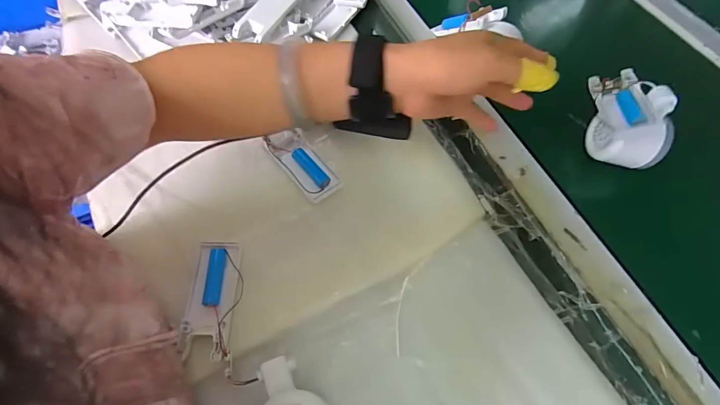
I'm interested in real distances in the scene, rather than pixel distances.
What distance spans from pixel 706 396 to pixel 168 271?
1.513 feet

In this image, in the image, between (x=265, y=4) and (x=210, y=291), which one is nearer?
(x=210, y=291)

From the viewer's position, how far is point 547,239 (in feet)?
1.244

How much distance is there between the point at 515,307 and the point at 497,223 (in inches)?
3.33

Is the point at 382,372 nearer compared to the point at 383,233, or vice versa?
the point at 382,372

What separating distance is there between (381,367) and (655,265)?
710 mm

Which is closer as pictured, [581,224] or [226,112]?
[226,112]

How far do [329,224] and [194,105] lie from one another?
0.159m

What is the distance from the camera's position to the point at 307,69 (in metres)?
0.292

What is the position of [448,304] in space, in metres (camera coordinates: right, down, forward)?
(0.080, 0.092, 0.347)

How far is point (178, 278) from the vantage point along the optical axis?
1.137ft

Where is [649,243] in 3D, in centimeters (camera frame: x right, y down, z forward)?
(57.0, 8.1, 76.3)

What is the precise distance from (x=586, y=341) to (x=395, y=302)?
0.166 meters

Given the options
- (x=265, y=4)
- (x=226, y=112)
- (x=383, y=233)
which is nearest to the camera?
(x=226, y=112)

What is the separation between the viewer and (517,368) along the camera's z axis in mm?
314

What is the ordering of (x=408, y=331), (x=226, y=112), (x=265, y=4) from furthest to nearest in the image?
(x=265, y=4), (x=408, y=331), (x=226, y=112)

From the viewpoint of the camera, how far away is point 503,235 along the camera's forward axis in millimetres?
378

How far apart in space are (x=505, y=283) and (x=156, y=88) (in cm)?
33.4

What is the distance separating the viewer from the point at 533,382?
0.307 metres

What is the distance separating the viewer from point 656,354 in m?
0.328

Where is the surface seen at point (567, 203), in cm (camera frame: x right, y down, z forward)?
(21.1, 0.1, 39.5)

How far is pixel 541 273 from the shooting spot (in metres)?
0.367

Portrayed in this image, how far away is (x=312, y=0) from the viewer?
539 millimetres
